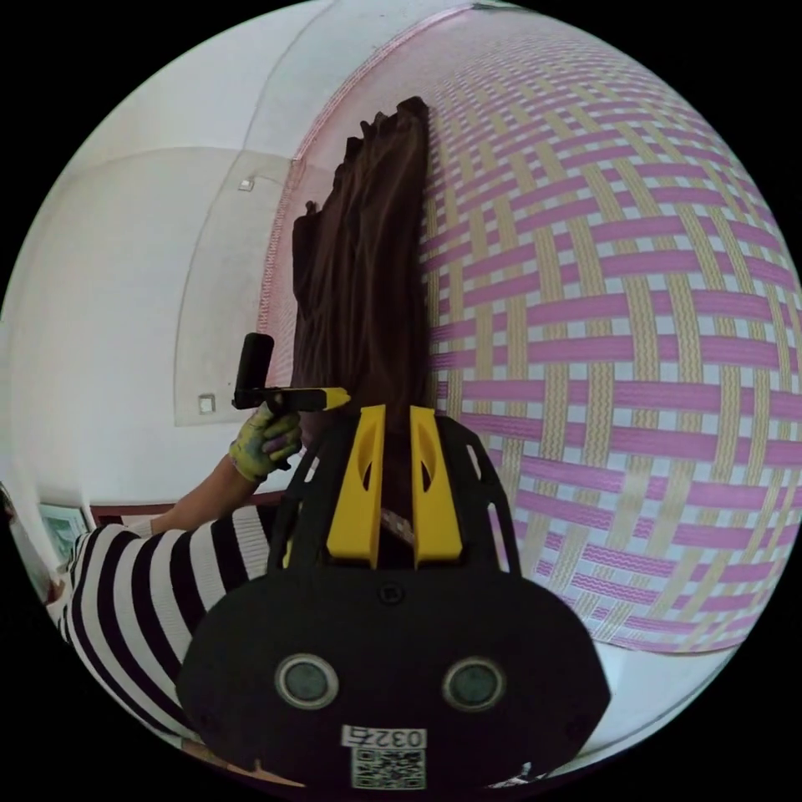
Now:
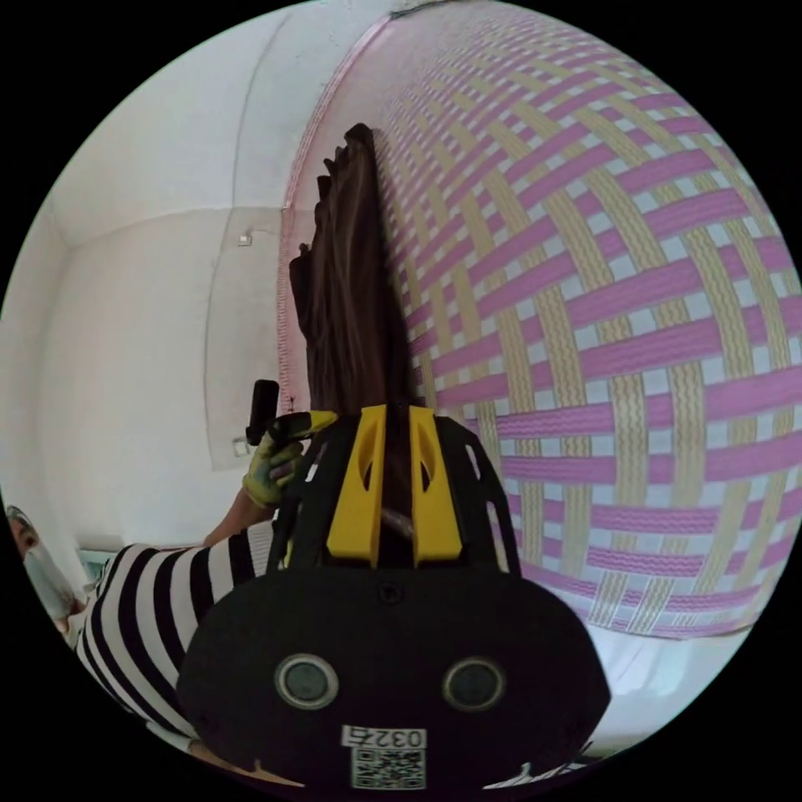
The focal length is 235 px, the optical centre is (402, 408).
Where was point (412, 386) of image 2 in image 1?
[432, 397]
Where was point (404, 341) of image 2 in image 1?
[432, 349]
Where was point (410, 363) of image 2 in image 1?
[435, 374]
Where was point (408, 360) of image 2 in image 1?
[433, 370]
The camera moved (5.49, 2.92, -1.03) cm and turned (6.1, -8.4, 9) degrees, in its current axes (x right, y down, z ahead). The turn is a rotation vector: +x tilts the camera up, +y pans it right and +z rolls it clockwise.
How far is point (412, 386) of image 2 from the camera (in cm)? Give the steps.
Match in image 1: (432, 397)
Lens distortion: small
Corrected for the turn = (432, 397) rotated by (-6.1, 8.4, -9) degrees = (468, 415)
Disparity in x = 468 - 412 = 56 px
Pixels from centre = 468 - 402 = 66 px
Depth = (focal length × move right - pixels from centre × move ahead) / disparity = (235 × 5.49 - 66 × (-1.03)) / 56 = (1290.15 - (-67.98)) / 56 = 1358.13 / 56 = 24.3 cm
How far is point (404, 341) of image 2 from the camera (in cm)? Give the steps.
Match in image 1: (432, 349)
Lens distortion: small
Corrected for the turn = (432, 349) rotated by (-6.1, 8.4, -9) degrees = (459, 367)
Disparity in x = 459 - 404 = 55 px
Pixels from centre = 459 - 402 = 57 px
Depth = (focal length × move right - pixels from centre × move ahead) / disparity = (235 × 5.49 - 57 × (-1.03)) / 55 = (1290.15 - (-58.71)) / 55 = 1348.86 / 55 = 24.5 cm
